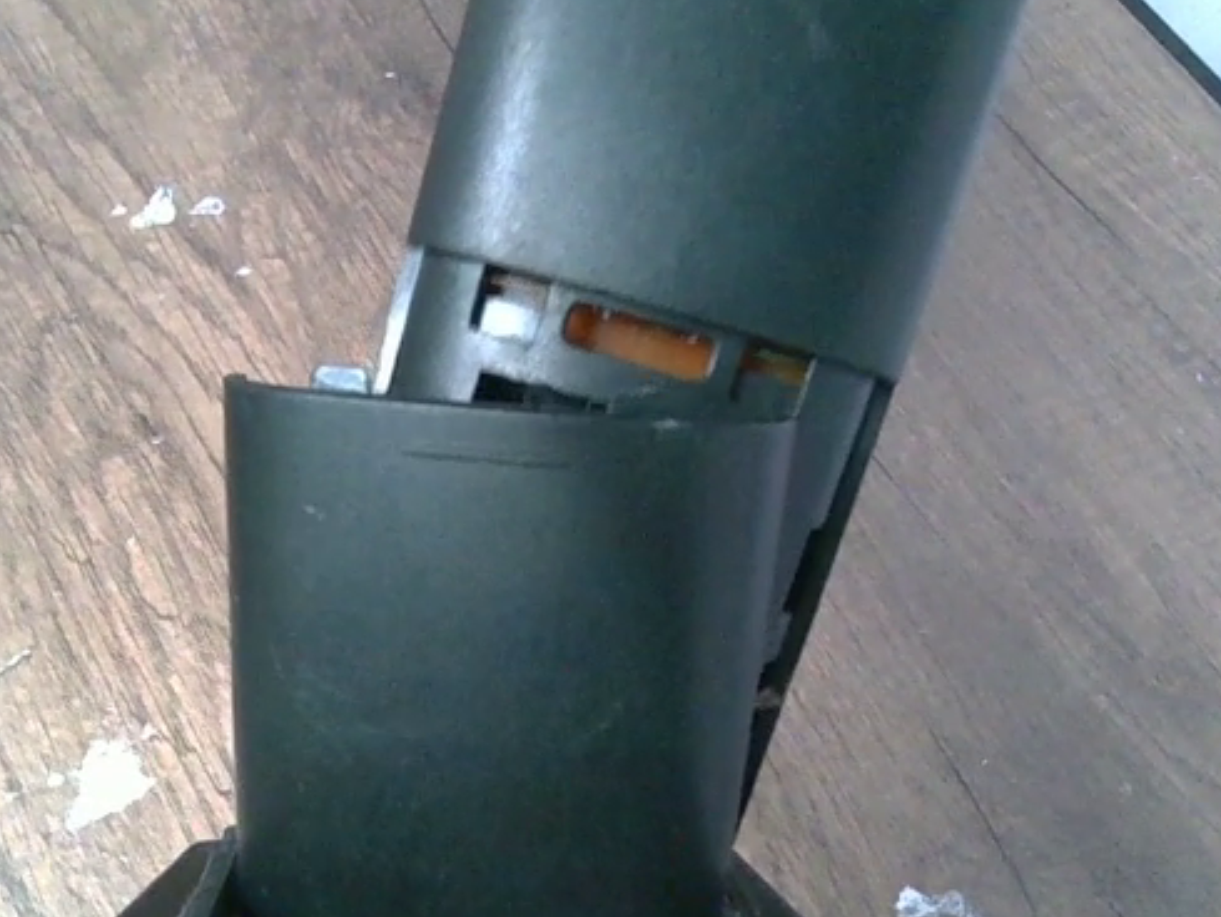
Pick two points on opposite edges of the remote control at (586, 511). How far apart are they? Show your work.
Physical span ≈ 5.0 cm
Edge pixels: (227, 414), (826, 577)
Span in pixels = sqrt((826 - 227)^2 + (577 - 414)^2) = 621 px
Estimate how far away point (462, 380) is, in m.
0.075
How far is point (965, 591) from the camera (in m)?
0.268
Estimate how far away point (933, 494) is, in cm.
27.8
